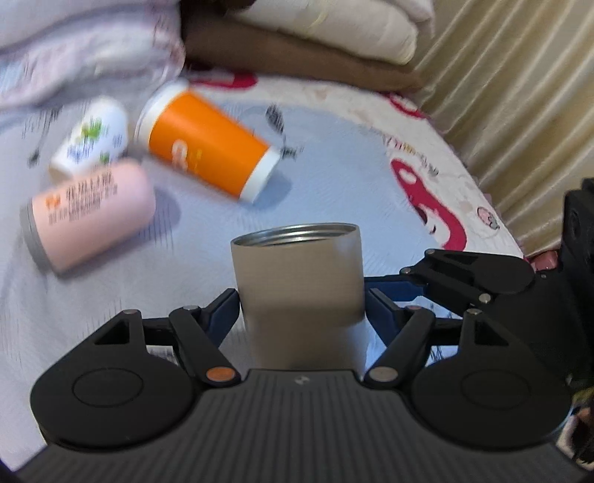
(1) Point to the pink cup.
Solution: (89, 216)
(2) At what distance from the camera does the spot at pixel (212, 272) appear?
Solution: roughly 229 millimetres
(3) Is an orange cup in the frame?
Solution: yes
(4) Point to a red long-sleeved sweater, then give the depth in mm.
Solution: The camera can't see the red long-sleeved sweater from here.
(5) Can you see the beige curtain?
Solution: yes
